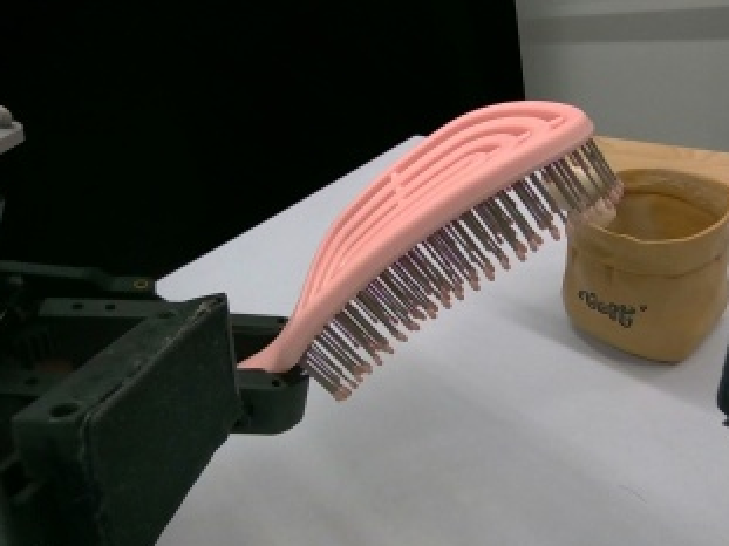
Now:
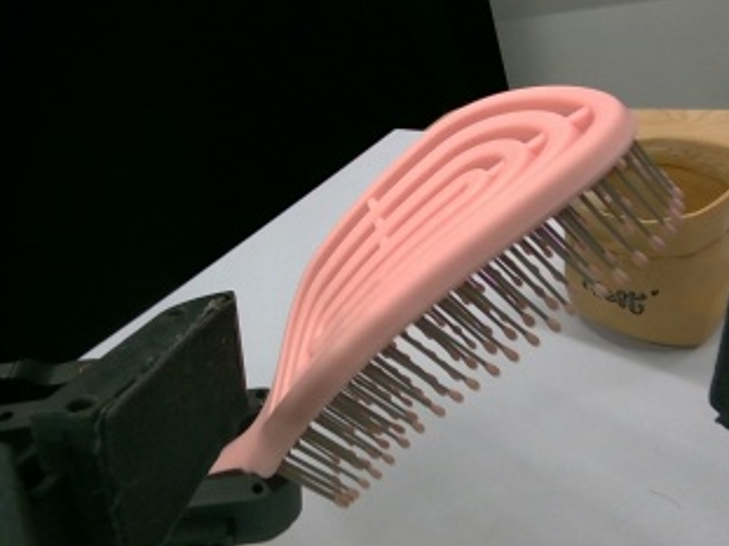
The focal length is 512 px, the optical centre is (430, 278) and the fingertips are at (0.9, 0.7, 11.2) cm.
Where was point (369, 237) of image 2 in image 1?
[390, 198]
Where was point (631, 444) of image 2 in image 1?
[609, 444]
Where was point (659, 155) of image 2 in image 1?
[661, 185]
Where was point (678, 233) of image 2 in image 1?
[669, 254]
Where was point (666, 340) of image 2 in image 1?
[650, 355]
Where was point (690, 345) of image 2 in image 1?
[671, 361]
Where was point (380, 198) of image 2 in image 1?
[401, 171]
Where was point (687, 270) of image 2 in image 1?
[675, 290]
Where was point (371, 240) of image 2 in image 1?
[392, 200]
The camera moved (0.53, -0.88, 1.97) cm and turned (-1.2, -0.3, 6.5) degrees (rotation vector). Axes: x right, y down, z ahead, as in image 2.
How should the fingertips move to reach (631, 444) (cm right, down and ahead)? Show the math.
In image 1: (609, 444)
Lens distortion: small
With the camera's turn undone = (609, 444) rotated by (1.2, 0.3, -6.5) degrees = (628, 411)
Shift in y = 411 - 444 = -33 px
Pixels from centre = 411 - 278 = 133 px
Depth = (focal length * move down - pixels from centre * move ahead) / shift = (512 * (-0.88) - 133 * 1.97) / (-33) = (-450.56 - 262.01) / (-33) = -712.57 / (-33) = 21.6 cm
Right of the camera: about 8.6 cm
Down from the camera: about 7.1 cm
From the fingertips = (right, down, depth) - fingertips = (8.6, 7.1, 21.6) - (0.9, 0.7, 11.2) = (7.7, 6.4, 10.4) cm
Would closing now pinch that exact spot? no
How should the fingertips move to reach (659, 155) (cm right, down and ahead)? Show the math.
In image 1: (661, 185)
Lens distortion: small
With the camera's turn undone = (661, 185) rotated by (1.2, 0.3, -6.5) degrees = (653, 148)
Shift in y = 148 - 155 = -7 px, too small to triangulate
Depth: about 24.6 cm
Right of the camera = (x - centre x) * depth / focal length = (659 - 430) * 24.6 / 512 = 11.0 cm
Down from the camera = (y - centre y) * depth / focal length = (155 - 278) * 24.6 / 512 = -5.9 cm
From the fingertips = (right, down, depth) - fingertips = (11.0, -5.9, 24.6) - (0.9, 0.7, 11.2) = (10.1, -6.6, 13.4) cm
Would closing now pinch that exact spot? no
